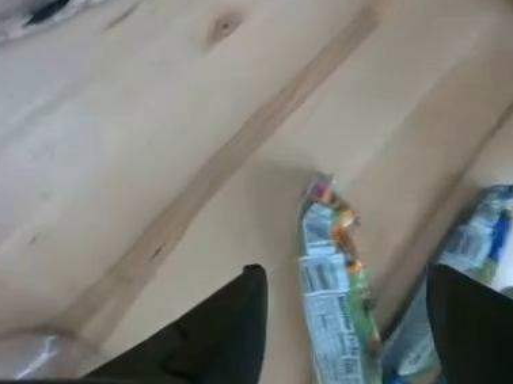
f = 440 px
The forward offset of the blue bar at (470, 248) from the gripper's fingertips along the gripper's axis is 11.3cm.
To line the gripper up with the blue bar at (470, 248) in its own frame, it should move 7.0cm to the right and 4.2cm down.
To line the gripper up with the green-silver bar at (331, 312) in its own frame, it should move 0.4cm to the left and 5.3cm down.
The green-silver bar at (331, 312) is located 8.8cm from the end effector's fingertips.
